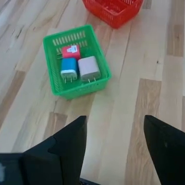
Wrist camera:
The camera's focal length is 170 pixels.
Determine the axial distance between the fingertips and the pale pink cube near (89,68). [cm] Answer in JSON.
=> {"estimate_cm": 25.7}
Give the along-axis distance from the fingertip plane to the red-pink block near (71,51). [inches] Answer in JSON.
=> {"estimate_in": 11.4}
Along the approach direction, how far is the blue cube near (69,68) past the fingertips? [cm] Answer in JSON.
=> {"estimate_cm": 25.7}
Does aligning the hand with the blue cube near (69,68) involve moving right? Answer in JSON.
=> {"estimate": false}
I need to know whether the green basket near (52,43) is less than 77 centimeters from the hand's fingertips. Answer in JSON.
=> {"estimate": true}
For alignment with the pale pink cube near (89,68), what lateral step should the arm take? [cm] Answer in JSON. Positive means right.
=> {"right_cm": -3.9}
